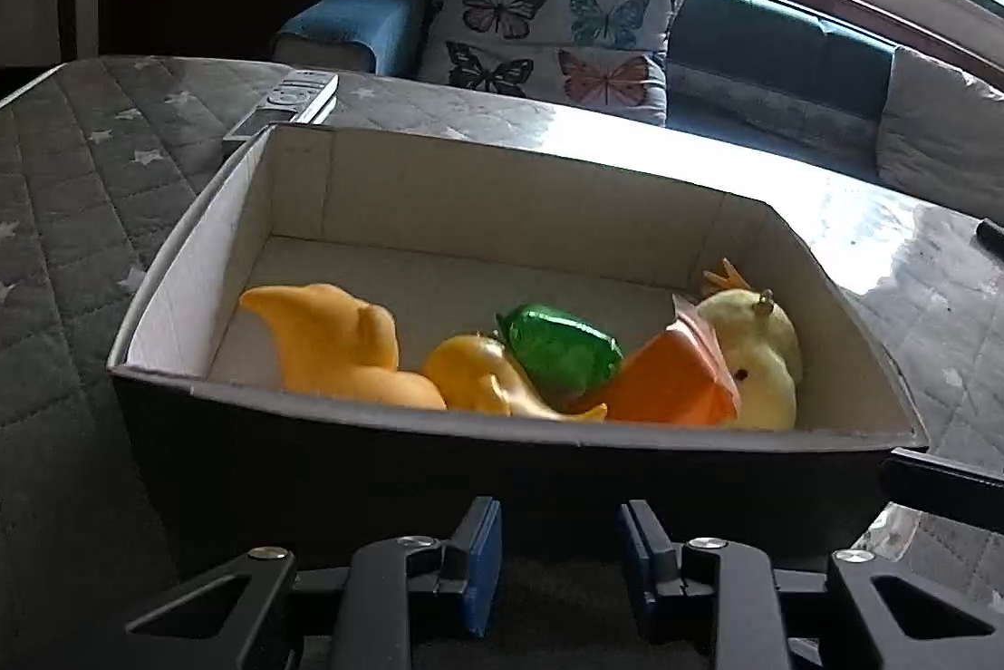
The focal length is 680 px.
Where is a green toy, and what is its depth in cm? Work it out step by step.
Location: (557, 349)
Edges: (529, 303), (595, 390)
Apparent size = sqrt((595 - 529)**2 + (390 - 303)**2) = 109 px
True size ~ 4.4 cm
Distance = focal length * true size / apparent size = 680 * 4.4 / 109 = 27.4 cm
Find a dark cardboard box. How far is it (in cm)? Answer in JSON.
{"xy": [467, 467], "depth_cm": 19.3}
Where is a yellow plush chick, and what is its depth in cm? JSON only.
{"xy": [757, 358], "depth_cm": 27.6}
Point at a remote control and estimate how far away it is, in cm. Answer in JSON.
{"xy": [285, 104], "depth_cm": 46.5}
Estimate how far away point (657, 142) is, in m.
0.596
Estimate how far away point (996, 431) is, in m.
0.367
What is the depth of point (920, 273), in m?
0.522
